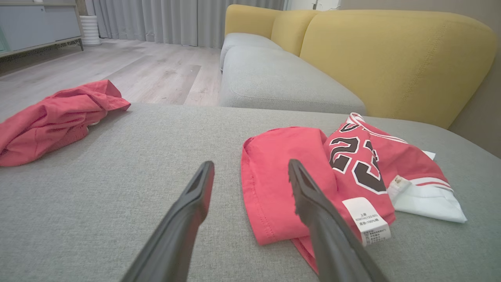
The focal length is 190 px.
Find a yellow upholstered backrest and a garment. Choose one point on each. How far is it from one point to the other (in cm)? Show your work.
Yellow upholstered backrest: at (409, 58), depth ≈ 63.0 cm
Garment: at (49, 124), depth ≈ 24.1 cm
Gap in the image plane ≈ 85.7 cm
Depth gap = 63.0 - 24.1 = 38.9 cm
Straight-line distance = √(gap in the image plane² + depth gap²) = √(85.7² + 38.9²) = 94.1 cm
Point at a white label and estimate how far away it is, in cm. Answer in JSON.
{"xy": [373, 226], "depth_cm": 16.7}
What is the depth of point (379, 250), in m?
0.201
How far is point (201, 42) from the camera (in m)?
3.398
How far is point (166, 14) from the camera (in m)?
3.091
